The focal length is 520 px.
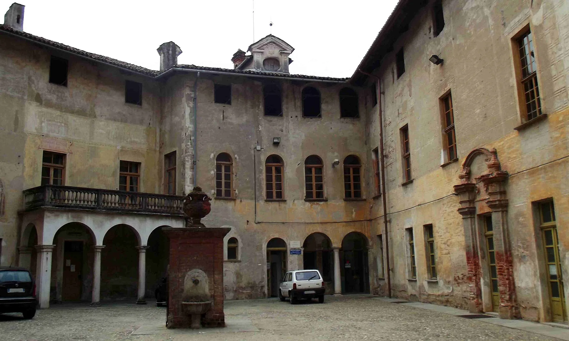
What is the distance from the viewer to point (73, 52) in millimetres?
21875

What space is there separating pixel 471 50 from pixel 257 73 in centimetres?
1130

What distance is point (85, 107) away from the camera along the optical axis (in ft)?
75.9

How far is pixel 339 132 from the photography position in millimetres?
25531

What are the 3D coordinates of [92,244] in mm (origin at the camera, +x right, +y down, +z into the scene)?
(-8472, 3247, 23047)

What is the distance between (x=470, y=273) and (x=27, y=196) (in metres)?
16.7

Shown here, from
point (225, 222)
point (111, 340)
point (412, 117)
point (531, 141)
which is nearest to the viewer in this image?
point (111, 340)

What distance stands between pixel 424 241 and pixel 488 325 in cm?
653

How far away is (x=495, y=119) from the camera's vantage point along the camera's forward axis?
46.1ft

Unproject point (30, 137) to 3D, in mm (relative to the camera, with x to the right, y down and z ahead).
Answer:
(-10330, -1356, 21250)

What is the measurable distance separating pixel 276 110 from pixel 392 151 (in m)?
6.60

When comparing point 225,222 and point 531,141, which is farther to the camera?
point 225,222

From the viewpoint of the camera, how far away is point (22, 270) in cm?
1541

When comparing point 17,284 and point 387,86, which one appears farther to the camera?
point 387,86

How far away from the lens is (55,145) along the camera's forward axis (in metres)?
22.0

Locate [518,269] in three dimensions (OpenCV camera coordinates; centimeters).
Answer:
(583, 248, 1305)

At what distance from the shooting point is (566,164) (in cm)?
1124

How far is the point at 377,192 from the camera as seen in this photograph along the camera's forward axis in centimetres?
2381

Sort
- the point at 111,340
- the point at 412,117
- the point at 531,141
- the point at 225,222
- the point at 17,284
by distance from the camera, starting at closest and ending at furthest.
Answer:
the point at 111,340 → the point at 531,141 → the point at 17,284 → the point at 412,117 → the point at 225,222

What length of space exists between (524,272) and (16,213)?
1821cm

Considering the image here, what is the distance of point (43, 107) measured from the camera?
71.6ft

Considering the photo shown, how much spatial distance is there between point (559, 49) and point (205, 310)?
9721 mm

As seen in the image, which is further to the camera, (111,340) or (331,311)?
(331,311)
